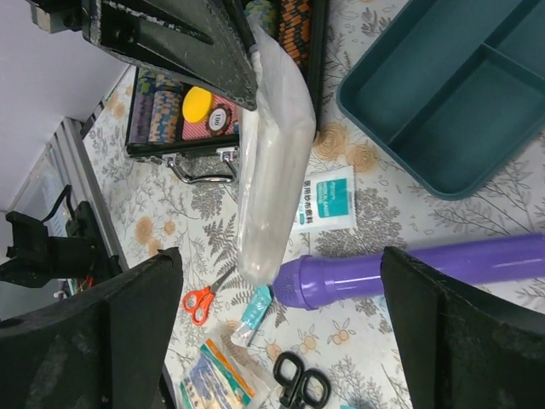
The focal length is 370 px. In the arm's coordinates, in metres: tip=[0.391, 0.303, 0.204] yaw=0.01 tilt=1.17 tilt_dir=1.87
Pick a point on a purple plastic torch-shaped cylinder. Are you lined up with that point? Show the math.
Purple plastic torch-shaped cylinder: pixel (316, 280)
Going straight down, the gripper lands at: (414, 269)
Error right in the image ≈ -0.070 m
Error up in the image ≈ -0.009 m
Image right, in the arm's axes = (cos(yaw), sin(yaw)) = (cos(0.01), sin(0.01)) = (1.000, 0.010)
Image up, in the arm's axes = (-sin(yaw), cos(yaw)) = (-0.010, 1.000)
Move = error right * image right + error up * image up = -0.070 * (1.000, 0.010) + (-0.009) * (-0.010, 1.000) = (-0.070, -0.010) m
Goal = tip + move = (0.391, 0.303) + (-0.070, -0.010) = (0.321, 0.293) m
Length of the move = sqrt((-0.070)^2 + (-0.010)^2) = 0.071 m
Lined up (within 0.02 m)? 0.071 >= 0.02, so no
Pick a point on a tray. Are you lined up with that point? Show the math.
Tray: pixel (477, 66)
Going straight down, the gripper lands at: (414, 269)
Error right in the image ≈ 0.066 m
Error up in the image ≈ 0.162 m
Image right, in the arm's axes = (cos(yaw), sin(yaw)) = (cos(0.01), sin(0.01)) = (1.000, 0.010)
Image up, in the arm's axes = (-sin(yaw), cos(yaw)) = (-0.010, 1.000)
Move = error right * image right + error up * image up = 0.066 * (1.000, 0.010) + 0.162 * (-0.010, 1.000) = (0.064, 0.163) m
Goal = tip + move = (0.391, 0.303) + (0.064, 0.163) = (0.455, 0.466) m
Length of the move = sqrt(0.064^2 + 0.163^2) = 0.175 m
Lined up (within 0.02 m)? 0.175 >= 0.02, so no
